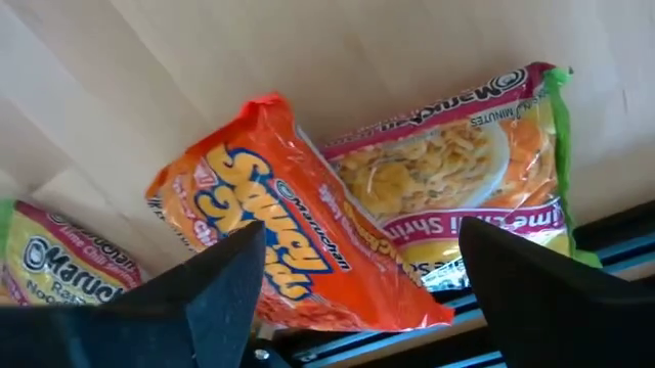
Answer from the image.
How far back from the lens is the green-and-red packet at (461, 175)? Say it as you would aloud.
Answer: Fifteen centimetres.
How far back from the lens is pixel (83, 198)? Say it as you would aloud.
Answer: Twenty-two centimetres.
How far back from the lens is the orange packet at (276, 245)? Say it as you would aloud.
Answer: Fifteen centimetres.
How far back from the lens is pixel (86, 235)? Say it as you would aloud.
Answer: Twenty-three centimetres.
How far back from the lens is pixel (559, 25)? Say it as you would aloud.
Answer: Fifteen centimetres.
